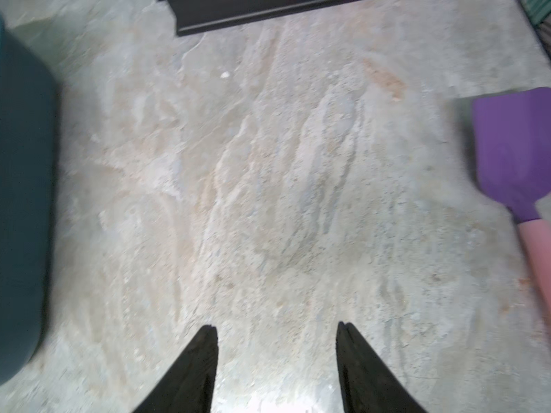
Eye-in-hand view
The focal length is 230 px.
Along the approach vector, what's the offset from the TCP to the purple shovel?
Answer: 142 millimetres
How far sideways must you move the gripper to be aligned with the purple shovel?
Answer: right 206 millimetres
For alignment with the purple shovel, how much vertical motion in the tool frame does the gripper need?
Answer: up 60 millimetres
